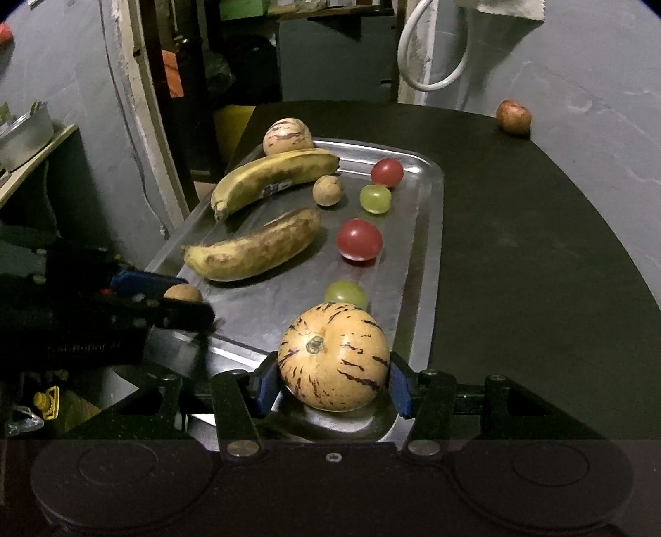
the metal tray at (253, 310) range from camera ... 8 inches
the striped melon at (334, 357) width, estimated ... 2 inches
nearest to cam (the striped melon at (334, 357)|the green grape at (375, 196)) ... the striped melon
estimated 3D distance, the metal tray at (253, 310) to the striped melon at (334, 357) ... 4 inches
